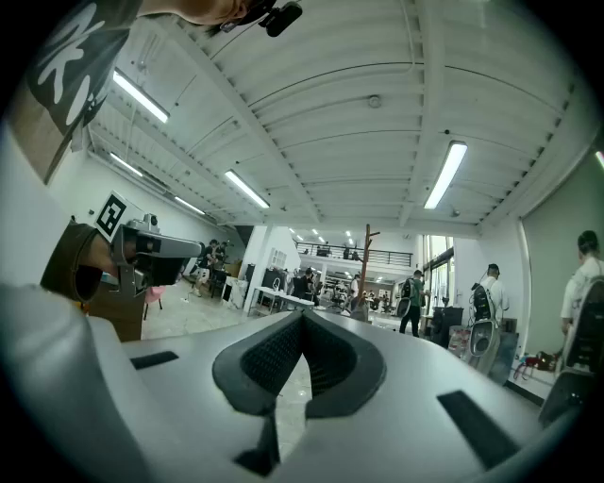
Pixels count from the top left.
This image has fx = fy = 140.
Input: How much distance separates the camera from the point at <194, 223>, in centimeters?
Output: It's about 495.6 cm away.
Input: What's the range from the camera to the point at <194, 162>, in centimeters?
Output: 239.1 cm or so.
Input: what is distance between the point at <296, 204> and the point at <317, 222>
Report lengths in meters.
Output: About 0.671 m.
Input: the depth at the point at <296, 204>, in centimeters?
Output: About 332.3 cm.
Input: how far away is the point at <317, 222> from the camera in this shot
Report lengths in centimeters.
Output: That's 348.1 cm.
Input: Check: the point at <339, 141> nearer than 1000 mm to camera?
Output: Nope
